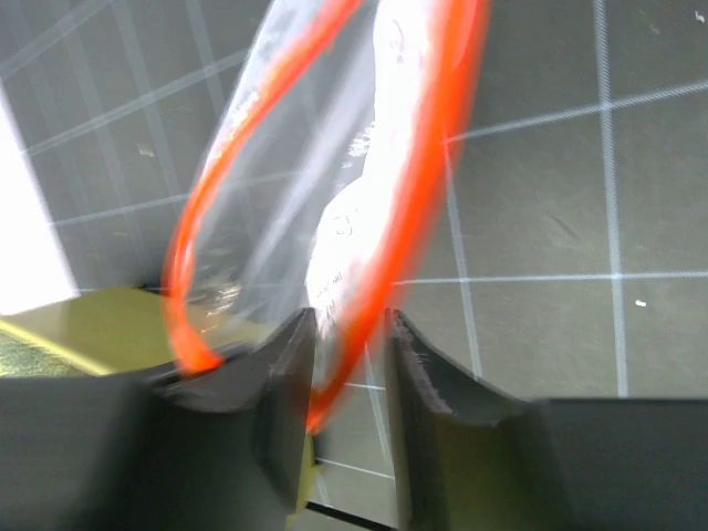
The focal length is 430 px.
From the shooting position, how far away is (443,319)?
36.1 cm

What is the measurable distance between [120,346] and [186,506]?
0.394 metres

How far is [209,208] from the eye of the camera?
46.4 cm

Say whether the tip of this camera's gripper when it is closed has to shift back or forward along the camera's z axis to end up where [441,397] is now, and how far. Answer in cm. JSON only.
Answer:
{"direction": "back", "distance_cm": 7.3}

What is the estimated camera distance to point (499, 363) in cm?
34.7

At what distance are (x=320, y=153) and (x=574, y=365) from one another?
0.262m

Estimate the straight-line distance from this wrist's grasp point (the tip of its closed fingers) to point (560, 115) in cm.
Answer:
21.2

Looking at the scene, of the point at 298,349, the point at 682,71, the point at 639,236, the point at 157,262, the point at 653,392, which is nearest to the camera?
the point at 298,349

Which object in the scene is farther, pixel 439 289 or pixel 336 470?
pixel 336 470

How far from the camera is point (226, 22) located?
37.9 centimetres

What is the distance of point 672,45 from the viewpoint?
234 mm

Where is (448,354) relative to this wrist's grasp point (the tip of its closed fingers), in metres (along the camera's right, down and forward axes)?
(0.082, 0.058, 0.220)

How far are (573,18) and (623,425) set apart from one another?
291 millimetres

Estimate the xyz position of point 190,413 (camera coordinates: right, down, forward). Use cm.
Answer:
(-1.6, 1.5, 4.3)

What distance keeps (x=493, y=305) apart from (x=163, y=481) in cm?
32.1

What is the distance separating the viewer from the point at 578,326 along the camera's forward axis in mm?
307

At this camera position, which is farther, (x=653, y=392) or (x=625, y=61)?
(x=653, y=392)

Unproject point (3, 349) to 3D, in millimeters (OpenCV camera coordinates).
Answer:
(-348, 83, 423)

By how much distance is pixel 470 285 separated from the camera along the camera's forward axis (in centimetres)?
34.0

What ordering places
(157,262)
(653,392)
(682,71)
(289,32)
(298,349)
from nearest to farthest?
(298,349) → (682,71) → (653,392) → (289,32) → (157,262)

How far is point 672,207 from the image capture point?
10.11 inches

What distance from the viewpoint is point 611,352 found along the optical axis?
0.301 metres

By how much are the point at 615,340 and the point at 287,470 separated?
0.934ft

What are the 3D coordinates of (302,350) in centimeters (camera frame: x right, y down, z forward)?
(-1.3, 2.1, 10.8)

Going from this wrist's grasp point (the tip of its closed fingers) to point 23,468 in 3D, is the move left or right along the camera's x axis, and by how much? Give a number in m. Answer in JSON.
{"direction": "left", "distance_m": 0.021}

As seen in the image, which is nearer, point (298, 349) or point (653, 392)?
point (298, 349)

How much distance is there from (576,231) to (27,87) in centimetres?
69.0
